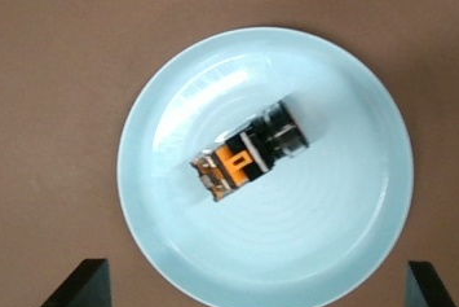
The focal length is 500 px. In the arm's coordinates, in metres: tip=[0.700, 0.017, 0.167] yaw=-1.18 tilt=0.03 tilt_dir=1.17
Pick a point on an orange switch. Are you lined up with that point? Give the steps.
Orange switch: at (251, 152)
Spot straight below the gripper: (280, 177)
Gap right in the picture ≈ -0.015 m
Gap up in the picture ≈ 0.024 m
Picture right, in the arm's axes = (cos(yaw), sin(yaw)) = (cos(-1.18), sin(-1.18)) = (0.381, -0.925)
Picture up, in the arm's axes = (-sin(yaw), cos(yaw)) = (0.925, 0.381)
Move = gap right * picture right + gap up * picture up = -0.015 * (0.381, -0.925) + 0.024 * (0.925, 0.381) = (0.016, 0.023) m
Goal = tip + move = (0.700, 0.017) + (0.016, 0.023) = (0.716, 0.040) m
Length of the move = sqrt(0.016^2 + 0.023^2) = 0.028 m
Lined up (within 0.02 m)? 0.028 >= 0.02, so no
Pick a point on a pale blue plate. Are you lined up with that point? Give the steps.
Pale blue plate: at (351, 224)
Spot straight below the gripper: (280, 177)
Gap right in the picture ≈ 0.045 m
Gap up in the picture ≈ -0.032 m
Picture right, in the arm's axes = (cos(yaw), sin(yaw)) = (cos(-1.18), sin(-1.18)) = (0.381, -0.925)
Picture up, in the arm's axes = (-sin(yaw), cos(yaw)) = (0.925, 0.381)
Move = gap right * picture right + gap up * picture up = 0.045 * (0.381, -0.925) + (-0.032) * (0.925, 0.381) = (-0.012, -0.054) m
Goal = tip + move = (0.700, 0.017) + (-0.012, -0.054) = (0.688, -0.037) m
Length of the move = sqrt((-0.012)^2 + (-0.054)^2) = 0.055 m
Lined up (within 0.02 m)? 0.055 >= 0.02, so no
